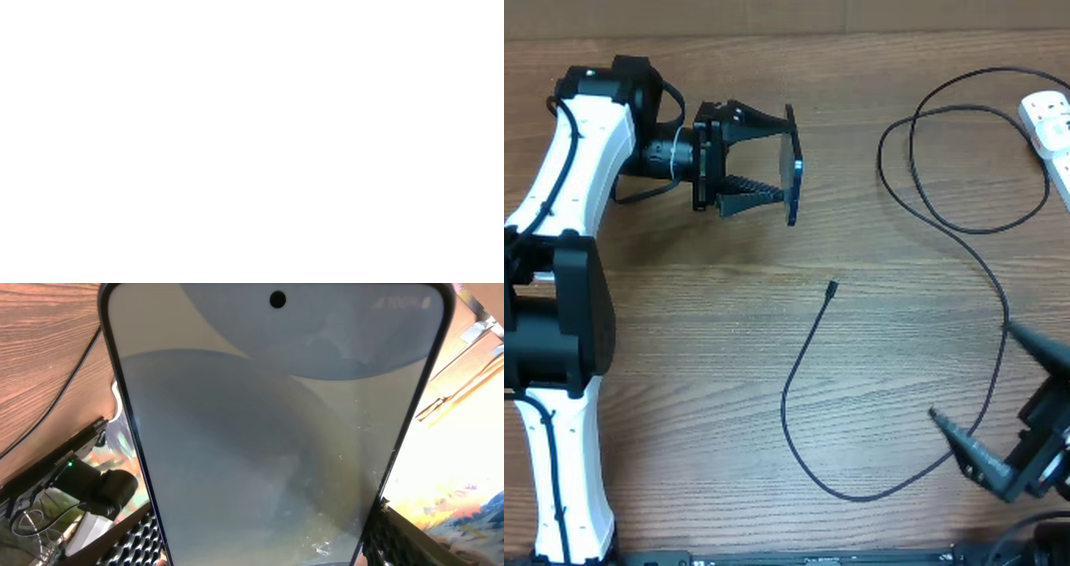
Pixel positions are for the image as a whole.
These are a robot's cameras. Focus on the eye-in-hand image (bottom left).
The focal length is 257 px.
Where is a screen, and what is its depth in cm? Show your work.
Location: (275, 441)
Edges: (134, 424), (401, 424)
Size in the image = 401 − 134 = 267 px
Actual size ≈ 6.6 cm
Distance from the camera = focal length × actual size ÷ size in the image = 257 × 6.6 ÷ 267 = 6.4 cm
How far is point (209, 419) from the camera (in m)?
0.064
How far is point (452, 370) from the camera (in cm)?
91.8
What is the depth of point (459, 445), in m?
1.027
